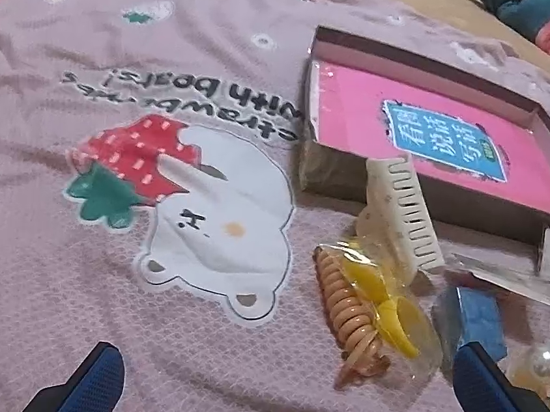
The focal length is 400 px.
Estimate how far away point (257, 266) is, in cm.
21.0
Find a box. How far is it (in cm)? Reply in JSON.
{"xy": [494, 163], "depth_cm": 35.2}
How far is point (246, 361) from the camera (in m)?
0.175
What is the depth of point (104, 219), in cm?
20.8
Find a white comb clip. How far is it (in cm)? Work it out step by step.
Location: (396, 209)
Edges: (372, 159), (412, 280)
Size in the image = √((412 - 372)² + (280 - 159)²) = 127 px
Physical size ≈ 7.2 cm
Distance from the camera = focal length × physical size / size in the image = 400 × 7.2 / 127 = 22.7 cm
